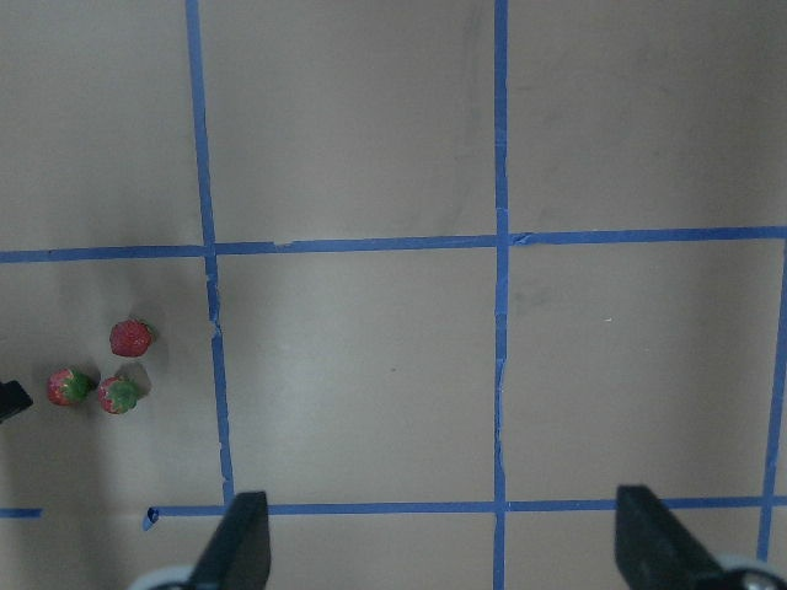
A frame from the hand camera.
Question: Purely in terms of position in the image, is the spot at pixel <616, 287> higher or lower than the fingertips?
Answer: Higher.

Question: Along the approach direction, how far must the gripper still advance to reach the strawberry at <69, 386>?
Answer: 30.7 centimetres.

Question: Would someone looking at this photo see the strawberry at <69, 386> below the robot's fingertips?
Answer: No.

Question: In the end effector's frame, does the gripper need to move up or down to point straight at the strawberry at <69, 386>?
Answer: Down.

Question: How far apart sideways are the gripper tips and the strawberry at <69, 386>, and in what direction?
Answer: Left: 28.7 centimetres.

